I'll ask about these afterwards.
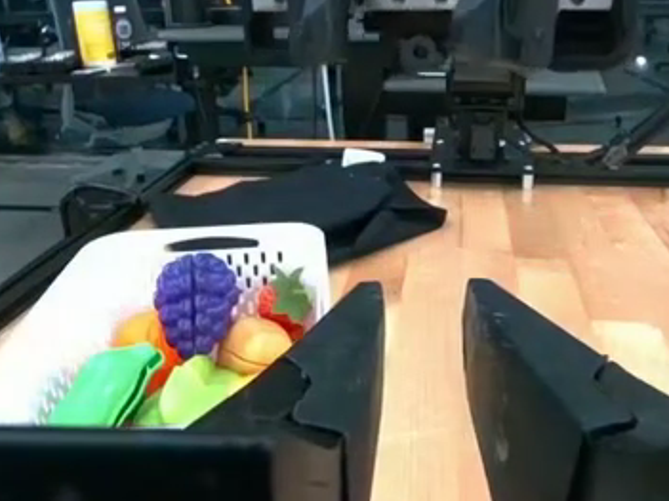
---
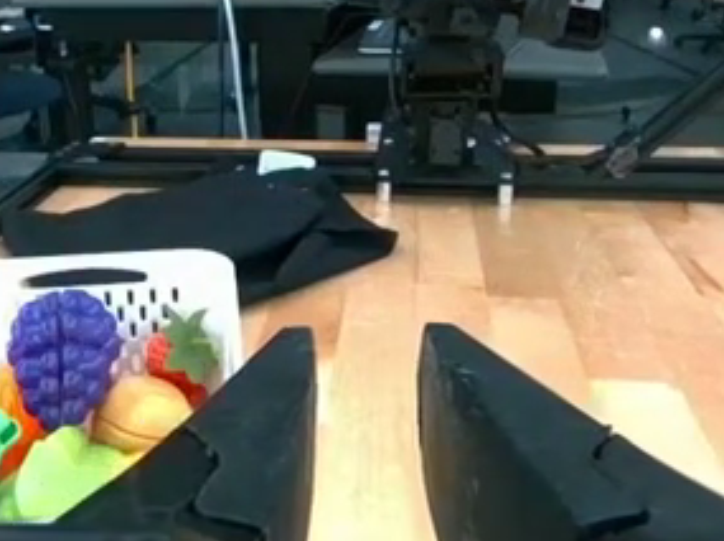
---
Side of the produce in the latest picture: left.
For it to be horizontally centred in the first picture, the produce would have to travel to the right.
